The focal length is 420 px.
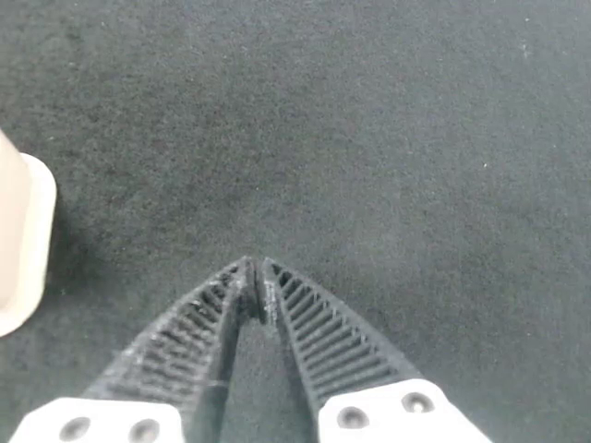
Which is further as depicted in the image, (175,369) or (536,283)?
(536,283)

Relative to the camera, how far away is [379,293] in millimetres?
175

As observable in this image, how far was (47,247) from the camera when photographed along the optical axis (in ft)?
0.513

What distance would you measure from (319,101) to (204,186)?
70 millimetres

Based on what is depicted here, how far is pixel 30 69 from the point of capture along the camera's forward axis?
18.1 cm

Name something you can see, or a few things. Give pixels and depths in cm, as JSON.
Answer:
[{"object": "basket", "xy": [20, 241], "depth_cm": 14.9}]

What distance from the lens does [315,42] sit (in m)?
0.214

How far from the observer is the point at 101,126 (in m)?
0.178

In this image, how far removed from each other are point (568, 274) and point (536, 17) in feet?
0.513

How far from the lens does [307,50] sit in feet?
0.693

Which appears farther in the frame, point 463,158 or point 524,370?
point 463,158

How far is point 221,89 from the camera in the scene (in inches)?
7.67

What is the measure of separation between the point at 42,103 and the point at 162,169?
57 mm

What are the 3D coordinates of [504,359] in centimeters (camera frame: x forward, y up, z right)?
(17.6, -6.0, 9.0)

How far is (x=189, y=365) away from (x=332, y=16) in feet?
0.642

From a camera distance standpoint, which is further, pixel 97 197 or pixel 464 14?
pixel 464 14

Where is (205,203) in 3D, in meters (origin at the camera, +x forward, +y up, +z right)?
(0.175, 0.005, -0.035)

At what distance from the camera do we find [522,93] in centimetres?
22.7
